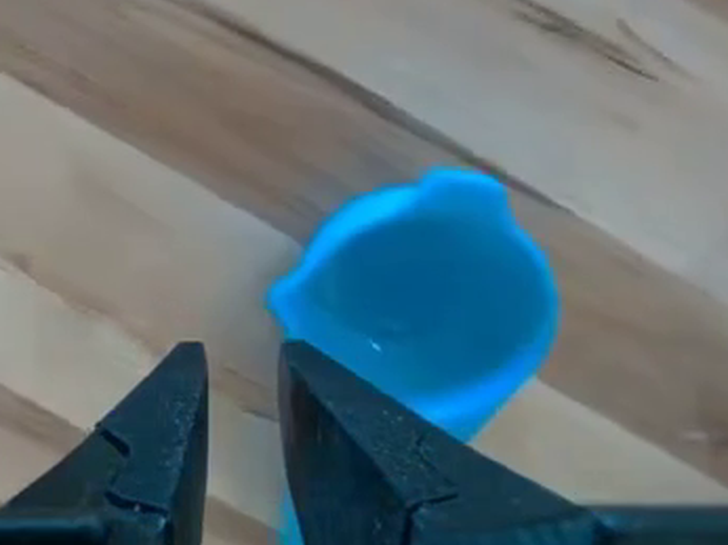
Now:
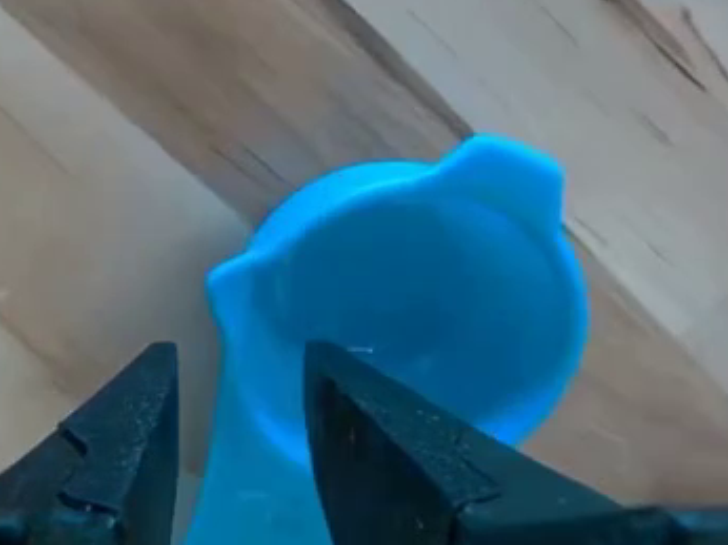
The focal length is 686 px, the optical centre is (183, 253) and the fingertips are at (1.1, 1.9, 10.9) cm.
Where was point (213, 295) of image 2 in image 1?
[275, 305]
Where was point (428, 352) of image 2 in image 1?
[436, 329]
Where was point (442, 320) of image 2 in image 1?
[444, 305]
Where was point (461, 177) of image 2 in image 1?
[430, 204]
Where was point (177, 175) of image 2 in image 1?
[246, 220]
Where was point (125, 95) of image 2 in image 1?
[201, 174]
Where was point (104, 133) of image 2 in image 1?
[190, 201]
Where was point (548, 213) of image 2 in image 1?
[501, 217]
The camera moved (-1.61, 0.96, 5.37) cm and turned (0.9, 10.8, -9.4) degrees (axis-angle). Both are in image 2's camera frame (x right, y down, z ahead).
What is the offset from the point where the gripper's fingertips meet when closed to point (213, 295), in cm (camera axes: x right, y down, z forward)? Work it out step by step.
Same point in image 1: (275, 305)
Lens distortion: small
With the camera's turn undone = (275, 305) rotated by (-0.9, -10.8, 9.4) degrees = (135, 319)
Parallax in x = 135 - 213 = -78 px
Pixels from centre = 135 - 183 = -48 px
Depth = (focal length * move right - pixels from centre * move ahead) / parallax = (686 * (-1.61) - (-48) * 5.37) / (-78) = (-1104.46 - (-257.76)) / (-78) = -846.7 / (-78) = 10.9 cm
Right of the camera = (x - centre x) * depth / focal length = (213 - 183) * 10.9 / 686 = 0.5 cm
Down from the camera = (y - centre y) * depth / focal length = (295 - 253) * 10.9 / 686 = 0.7 cm
Offset = (right, down, depth) - fingertips = (0.5, 0.7, 10.9) - (1.1, 1.9, 10.9) = (-0.6, -1.2, 0.0) cm
If I closed now, would that point be between the fingertips? maybe
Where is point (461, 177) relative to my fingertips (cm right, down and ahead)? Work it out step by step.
Same point in image 1: (430, 204)
Lens distortion: small
With the camera's turn undone = (430, 204) rotated by (-0.9, -10.8, 9.4) degrees = (296, 246)
Parallax in x = 296 - 461 = -165 px
Pixels from centre = 296 - 183 = 113 px
Depth = (focal length * move right - pixels from centre * move ahead) / parallax = (686 * (-1.61) - 113 * 5.37) / (-165) = (-1104.46 - 606.81) / (-165) = -1711.27 / (-165) = 10.4 cm
Right of the camera = (x - centre x) * depth / focal length = (461 - 183) * 10.4 / 686 = 4.2 cm
Down from the camera = (y - centre y) * depth / focal length = (177 - 253) * 10.4 / 686 = -1.2 cm
Offset = (right, down, depth) - fingertips = (4.2, -1.2, 10.4) - (1.1, 1.9, 10.9) = (3.1, -3.1, -0.5) cm
If I closed now, would that point be between the fingertips? no
